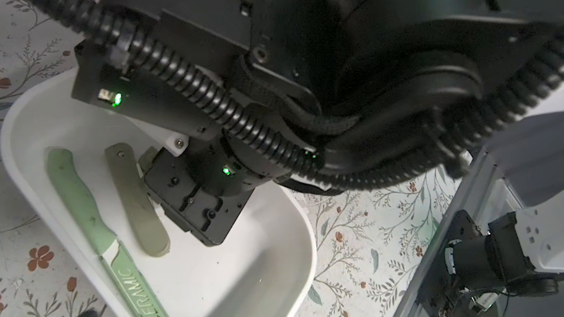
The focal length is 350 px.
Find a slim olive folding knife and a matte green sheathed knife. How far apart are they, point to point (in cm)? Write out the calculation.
Slim olive folding knife: pixel (137, 204), depth ≈ 31.0 cm
Matte green sheathed knife: pixel (99, 227), depth ≈ 28.4 cm
Difference in the image plane ≈ 2.4 cm
Depth difference = 31.0 − 28.4 = 2.6 cm
Distance = √(difference in the image plane² + depth difference²) = √(2.4² + 2.6²) = 3.5 cm
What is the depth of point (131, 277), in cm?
28.2
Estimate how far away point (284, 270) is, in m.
0.33
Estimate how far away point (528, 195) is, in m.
0.72
